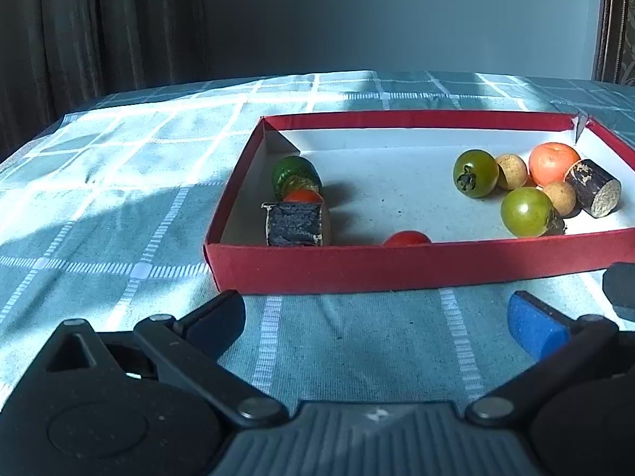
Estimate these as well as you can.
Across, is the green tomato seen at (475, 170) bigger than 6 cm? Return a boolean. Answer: false
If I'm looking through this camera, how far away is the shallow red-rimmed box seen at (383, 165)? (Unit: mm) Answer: 326 mm
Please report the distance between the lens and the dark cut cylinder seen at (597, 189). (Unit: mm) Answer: 251 mm
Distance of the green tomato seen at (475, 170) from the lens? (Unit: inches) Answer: 10.6 in
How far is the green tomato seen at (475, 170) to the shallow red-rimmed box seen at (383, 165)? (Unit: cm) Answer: 8.5 cm
